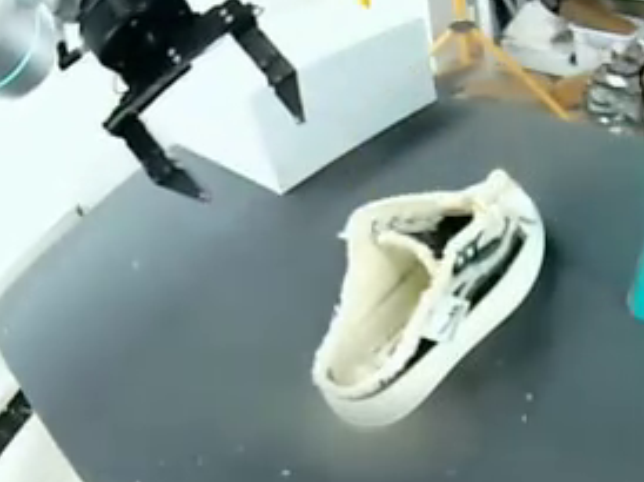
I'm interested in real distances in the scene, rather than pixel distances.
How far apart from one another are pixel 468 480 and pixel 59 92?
5.261 ft

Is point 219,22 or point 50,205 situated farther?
point 50,205

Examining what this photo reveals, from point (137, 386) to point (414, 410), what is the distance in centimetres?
26.9

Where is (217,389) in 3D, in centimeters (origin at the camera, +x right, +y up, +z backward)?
(-9.4, -12.4, -41.3)

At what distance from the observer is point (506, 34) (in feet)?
8.042

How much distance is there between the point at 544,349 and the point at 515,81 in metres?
2.295

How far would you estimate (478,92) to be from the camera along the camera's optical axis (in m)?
2.284

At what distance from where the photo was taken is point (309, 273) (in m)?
0.493

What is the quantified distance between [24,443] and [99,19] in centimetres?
170.2

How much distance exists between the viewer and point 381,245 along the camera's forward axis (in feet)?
1.226

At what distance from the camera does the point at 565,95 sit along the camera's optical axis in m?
2.064

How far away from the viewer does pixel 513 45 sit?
2.423m

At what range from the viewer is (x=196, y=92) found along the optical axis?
2.076 ft

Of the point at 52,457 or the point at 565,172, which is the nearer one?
the point at 565,172

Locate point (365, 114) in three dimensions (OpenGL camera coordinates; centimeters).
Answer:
(5.3, 17.2, -65.4)

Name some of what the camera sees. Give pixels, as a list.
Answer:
- shoe (421, 290)

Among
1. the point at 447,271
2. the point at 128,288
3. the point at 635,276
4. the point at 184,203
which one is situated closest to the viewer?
the point at 447,271

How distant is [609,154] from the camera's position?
20.64 inches
